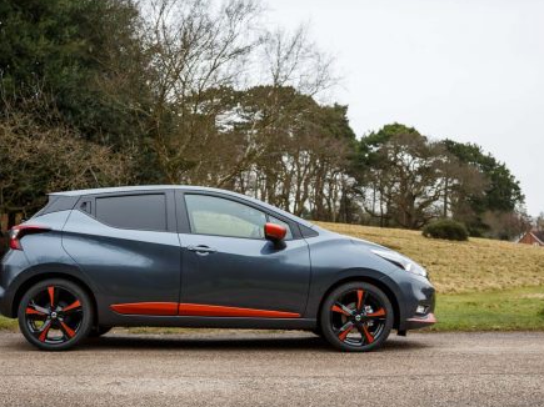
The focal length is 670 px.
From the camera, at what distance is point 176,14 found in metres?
23.3

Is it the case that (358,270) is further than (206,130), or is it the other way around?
(206,130)

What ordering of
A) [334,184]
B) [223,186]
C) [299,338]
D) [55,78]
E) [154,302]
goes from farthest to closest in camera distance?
[334,184]
[223,186]
[55,78]
[299,338]
[154,302]

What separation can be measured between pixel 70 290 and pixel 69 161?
46.3ft

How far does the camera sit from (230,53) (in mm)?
23749

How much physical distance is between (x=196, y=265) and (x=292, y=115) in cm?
1806

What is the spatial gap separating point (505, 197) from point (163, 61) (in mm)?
59580

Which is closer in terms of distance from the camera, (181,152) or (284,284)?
(284,284)

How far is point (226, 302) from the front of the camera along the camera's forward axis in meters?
7.38

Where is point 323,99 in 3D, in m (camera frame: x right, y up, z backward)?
(1.87, 3.80, -24.82)

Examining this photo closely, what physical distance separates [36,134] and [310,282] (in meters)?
15.2

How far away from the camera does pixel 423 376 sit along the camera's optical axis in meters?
6.00

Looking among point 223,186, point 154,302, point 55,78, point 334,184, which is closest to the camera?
point 154,302

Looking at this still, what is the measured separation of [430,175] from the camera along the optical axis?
57657mm

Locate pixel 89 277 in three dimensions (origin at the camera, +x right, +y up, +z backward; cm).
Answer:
(-200, -82, -732)

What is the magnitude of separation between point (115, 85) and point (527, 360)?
19.6m

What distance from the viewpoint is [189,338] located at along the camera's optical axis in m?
8.68

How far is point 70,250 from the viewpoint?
740 centimetres

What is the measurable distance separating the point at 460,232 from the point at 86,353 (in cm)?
4129

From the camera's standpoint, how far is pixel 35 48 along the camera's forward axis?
22480mm

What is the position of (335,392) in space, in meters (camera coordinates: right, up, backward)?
(0.51, -1.50, -5.30)

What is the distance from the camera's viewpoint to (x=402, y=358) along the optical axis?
702cm

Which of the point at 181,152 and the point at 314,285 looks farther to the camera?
the point at 181,152
